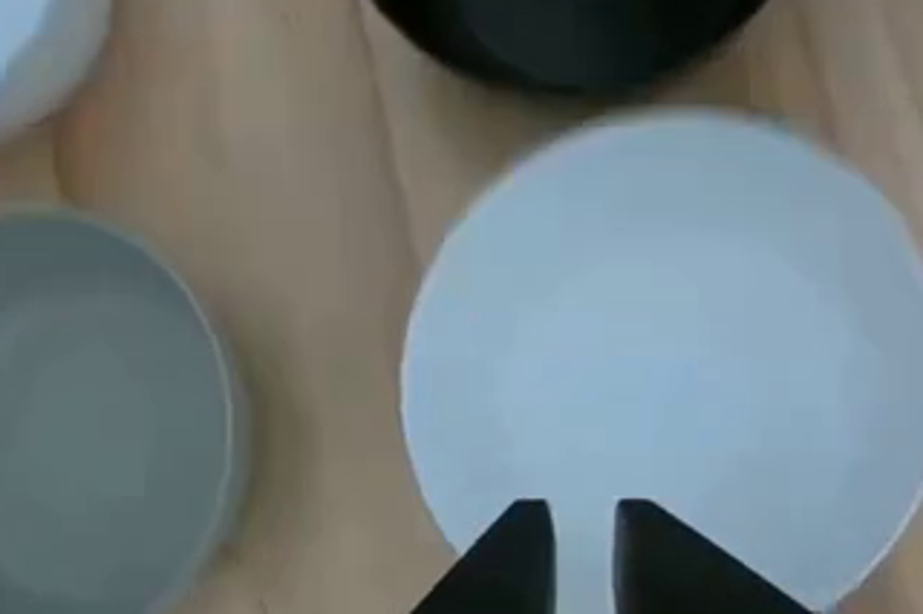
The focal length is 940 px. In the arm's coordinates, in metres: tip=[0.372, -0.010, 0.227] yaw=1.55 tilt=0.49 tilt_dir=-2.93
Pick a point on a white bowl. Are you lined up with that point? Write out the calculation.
White bowl: at (673, 356)
Going straight down, the gripper lands at: (616, 502)
Offset right in the image ~ 0.019 m
Offset up in the image ~ 0.049 m
Image right, in the arm's axes = (cos(yaw), sin(yaw)) = (cos(1.55), sin(1.55)) = (0.021, 1.000)
Image up, in the arm's axes = (-sin(yaw), cos(yaw)) = (-1.000, 0.021)
Move = offset right * image right + offset up * image up = 0.019 * (0.021, 1.000) + 0.049 * (-1.000, 0.021) = (-0.049, 0.020) m
Goal = tip + move = (0.372, -0.010) + (-0.049, 0.020) = (0.323, 0.010) m
Distance to move = sqrt((-0.049)**2 + 0.020**2) = 0.053 m
Lined up (within 0.02 m)? 0.053 >= 0.02, so no
